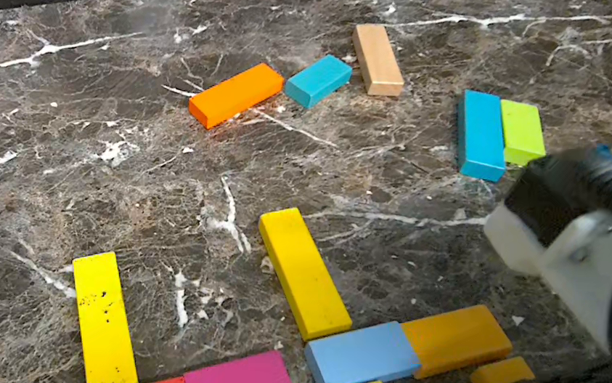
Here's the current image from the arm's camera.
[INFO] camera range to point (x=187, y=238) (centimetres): 35.1
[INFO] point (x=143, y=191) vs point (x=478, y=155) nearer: point (x=143, y=191)
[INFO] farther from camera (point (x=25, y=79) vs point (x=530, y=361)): point (x=25, y=79)
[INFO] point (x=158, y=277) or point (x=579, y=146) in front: point (x=158, y=277)
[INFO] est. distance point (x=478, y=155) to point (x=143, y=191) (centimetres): 27.1
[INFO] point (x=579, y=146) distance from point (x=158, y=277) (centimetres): 38.1
